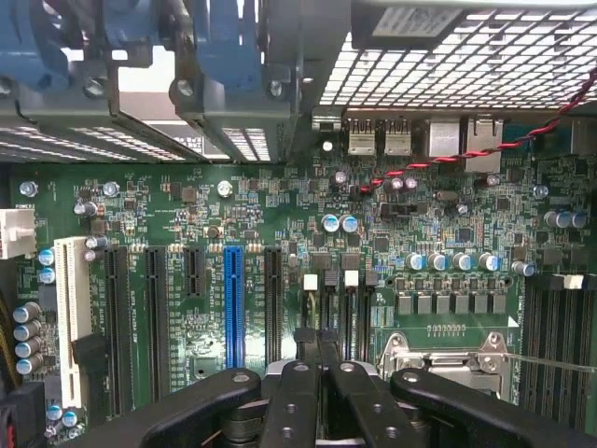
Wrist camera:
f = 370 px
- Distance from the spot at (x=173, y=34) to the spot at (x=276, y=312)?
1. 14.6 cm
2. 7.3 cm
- 1
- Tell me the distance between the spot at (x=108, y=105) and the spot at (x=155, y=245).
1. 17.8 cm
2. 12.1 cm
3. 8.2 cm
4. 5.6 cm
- 2
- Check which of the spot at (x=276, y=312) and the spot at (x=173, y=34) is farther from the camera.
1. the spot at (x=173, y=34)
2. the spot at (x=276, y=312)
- 2
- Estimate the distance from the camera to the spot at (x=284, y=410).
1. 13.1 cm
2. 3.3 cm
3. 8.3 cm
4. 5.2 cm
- 3
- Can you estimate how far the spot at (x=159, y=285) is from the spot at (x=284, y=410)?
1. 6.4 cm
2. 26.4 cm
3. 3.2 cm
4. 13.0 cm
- 4
